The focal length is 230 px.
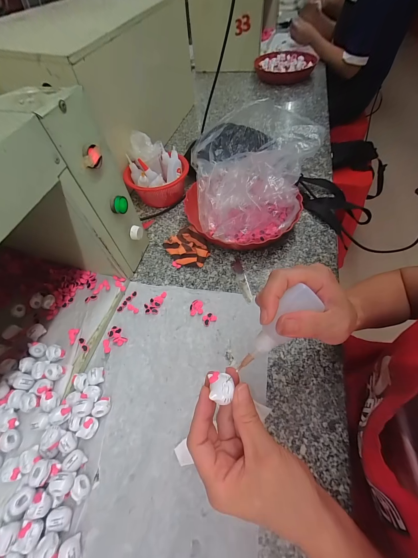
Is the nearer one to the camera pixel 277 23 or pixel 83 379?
pixel 83 379

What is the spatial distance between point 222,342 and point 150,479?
0.199 m

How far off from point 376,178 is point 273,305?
1.221 metres

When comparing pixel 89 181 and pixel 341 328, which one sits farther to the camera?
pixel 89 181

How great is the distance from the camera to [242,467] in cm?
17.8

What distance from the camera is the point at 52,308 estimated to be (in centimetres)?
42.5

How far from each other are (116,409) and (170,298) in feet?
0.634

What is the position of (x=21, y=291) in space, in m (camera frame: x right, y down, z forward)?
(-0.362, 0.024, 0.453)

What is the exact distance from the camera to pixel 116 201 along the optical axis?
369 millimetres

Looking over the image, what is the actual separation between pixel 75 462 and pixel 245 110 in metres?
0.706

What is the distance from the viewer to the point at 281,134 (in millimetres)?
550

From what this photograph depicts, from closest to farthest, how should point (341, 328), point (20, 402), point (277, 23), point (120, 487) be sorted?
point (341, 328) → point (120, 487) → point (20, 402) → point (277, 23)

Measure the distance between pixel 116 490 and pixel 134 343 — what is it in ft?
0.615

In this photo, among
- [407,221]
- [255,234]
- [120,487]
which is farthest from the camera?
[407,221]

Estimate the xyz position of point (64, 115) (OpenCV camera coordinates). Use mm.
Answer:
(-165, -186, 267)

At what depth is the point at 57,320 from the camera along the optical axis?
41.4 cm

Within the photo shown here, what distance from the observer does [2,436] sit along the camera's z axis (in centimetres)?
30.6

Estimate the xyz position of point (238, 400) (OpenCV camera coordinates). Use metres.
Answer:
(0.025, 0.102, 0.196)

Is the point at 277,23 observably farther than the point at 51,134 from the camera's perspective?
Yes

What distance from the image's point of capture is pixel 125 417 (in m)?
0.336

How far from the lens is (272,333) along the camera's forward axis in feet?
0.632

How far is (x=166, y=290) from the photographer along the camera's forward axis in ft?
1.467

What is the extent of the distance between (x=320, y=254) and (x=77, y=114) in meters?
0.452
